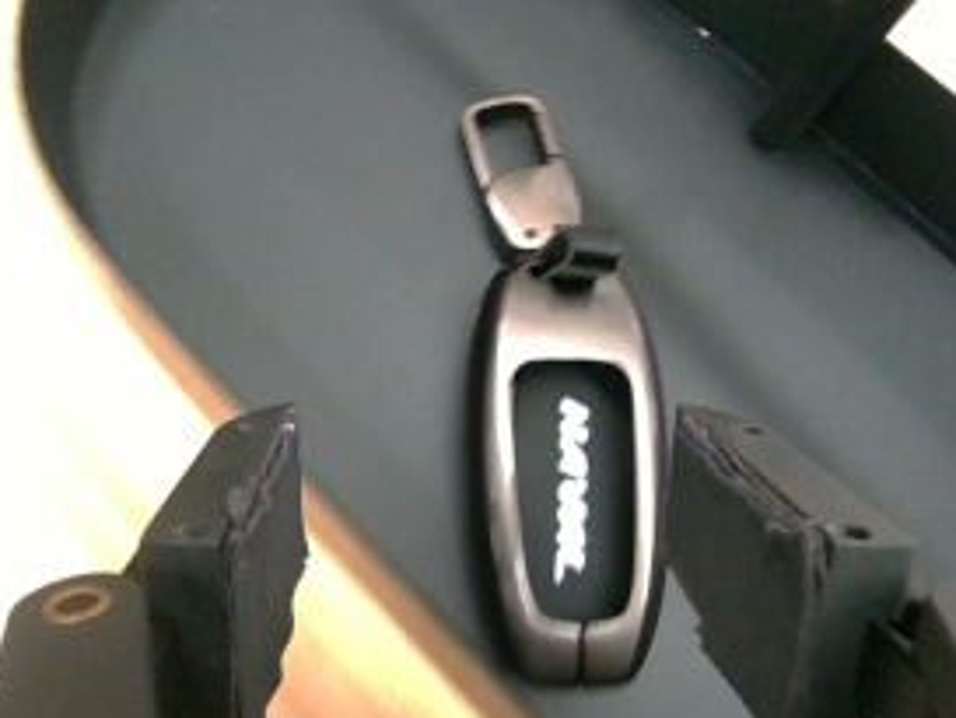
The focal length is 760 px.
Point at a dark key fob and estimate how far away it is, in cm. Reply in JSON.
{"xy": [565, 373], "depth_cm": 16.1}
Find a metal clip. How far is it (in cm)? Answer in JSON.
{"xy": [530, 197], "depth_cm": 18.1}
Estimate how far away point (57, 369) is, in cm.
17.1
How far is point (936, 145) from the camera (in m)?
0.171
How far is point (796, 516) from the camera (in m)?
0.072
